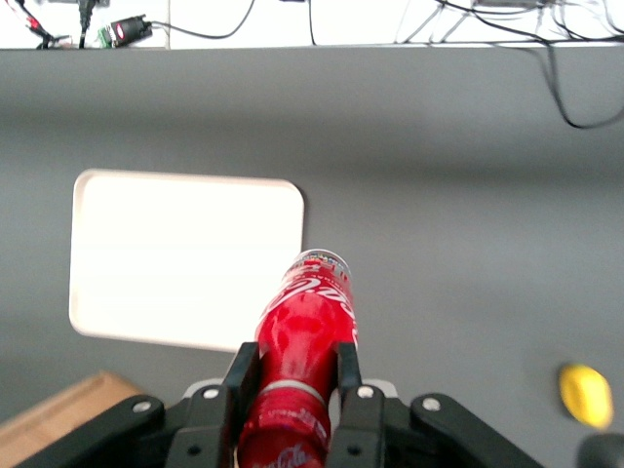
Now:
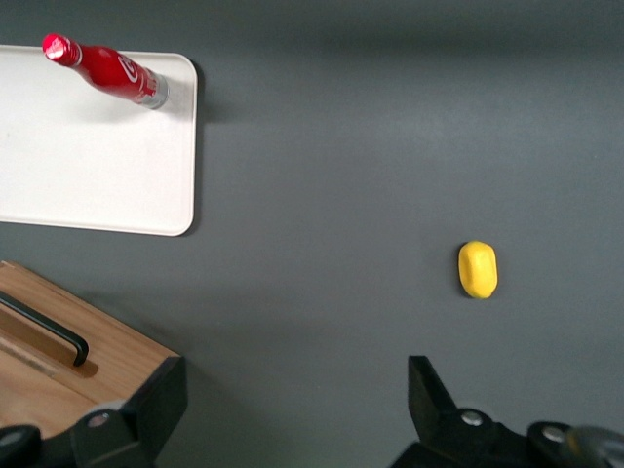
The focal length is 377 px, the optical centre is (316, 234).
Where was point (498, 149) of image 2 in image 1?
[598, 273]
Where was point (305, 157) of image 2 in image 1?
[406, 278]
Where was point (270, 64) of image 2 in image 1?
[373, 191]
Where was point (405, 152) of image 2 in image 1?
[505, 275]
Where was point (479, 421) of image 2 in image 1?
on the gripper
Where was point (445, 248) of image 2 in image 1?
[547, 368]
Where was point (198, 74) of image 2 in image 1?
[302, 199]
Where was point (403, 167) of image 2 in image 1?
[503, 289]
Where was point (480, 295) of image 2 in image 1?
[591, 424]
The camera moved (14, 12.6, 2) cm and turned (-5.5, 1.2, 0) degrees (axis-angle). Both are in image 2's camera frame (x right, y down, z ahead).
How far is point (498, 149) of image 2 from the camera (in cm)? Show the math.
Same point in image 1: (598, 273)
Lens distortion: small
Corrected for the turn = (598, 273) rotated by (5.5, -1.2, 0) degrees = (584, 236)
Disparity in y = 236 - 149 = 87 px
Pixels from centre = 236 - 234 = 2 px
Depth = (focal length * move down - pixels from centre * move ahead) / disparity = (377 * 12.6 - 2 * 2) / 87 = (4750.2 - 4) / 87 = 4746.2 / 87 = 54.6 cm
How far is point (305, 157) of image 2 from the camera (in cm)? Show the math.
Same point in image 1: (406, 278)
Lens distortion: small
Corrected for the turn = (406, 278) rotated by (5.5, -1.2, 0) degrees = (397, 241)
Disparity in x = 397 - 305 = 92 px
Pixels from centre = 397 - 316 = 81 px
Depth = (focal length * move right - pixels from centre * move ahead) / disparity = (377 * 14 - 81 * 2) / 92 = (5278 - 162) / 92 = 5116 / 92 = 55.6 cm
